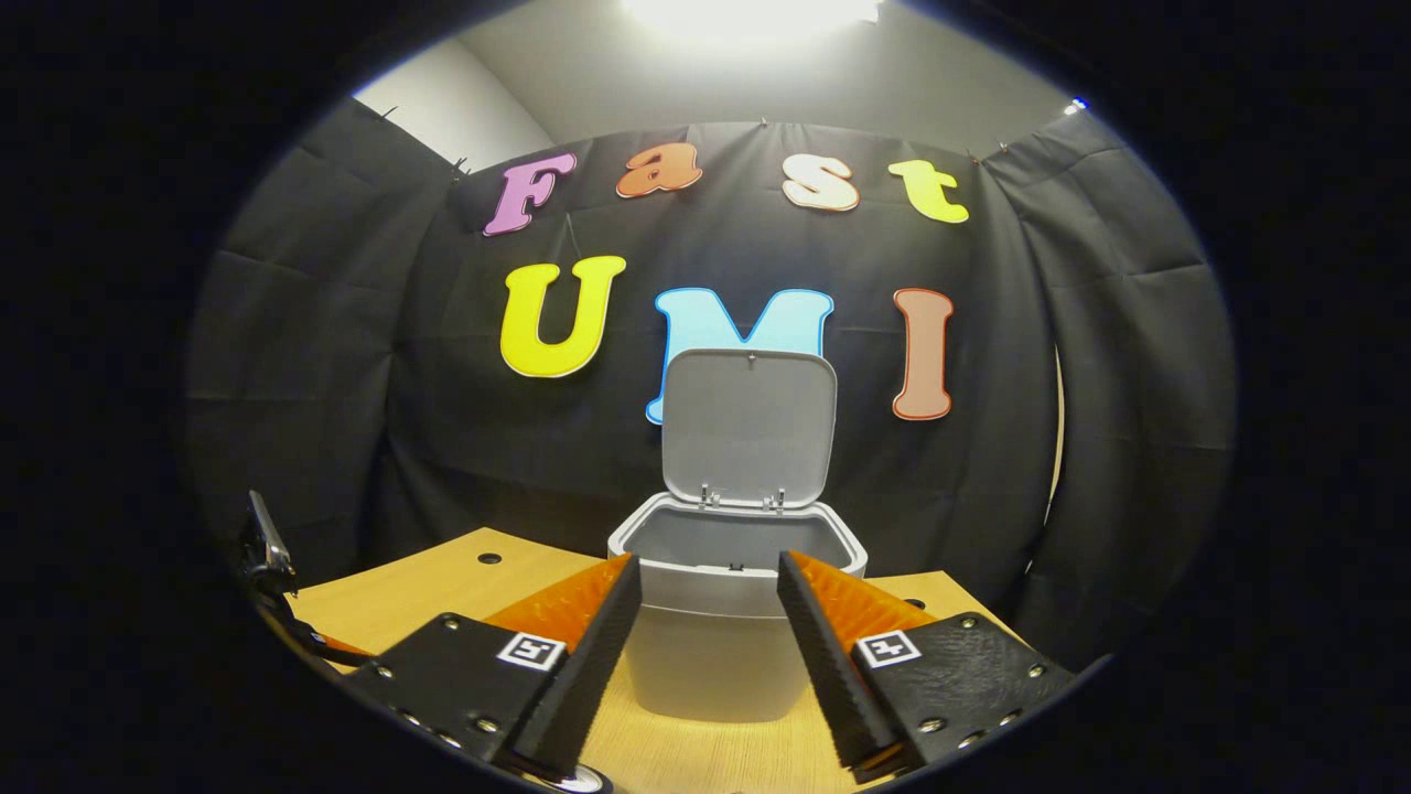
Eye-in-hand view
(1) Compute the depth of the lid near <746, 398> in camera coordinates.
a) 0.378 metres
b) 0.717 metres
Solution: a
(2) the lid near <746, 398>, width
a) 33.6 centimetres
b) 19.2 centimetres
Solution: b
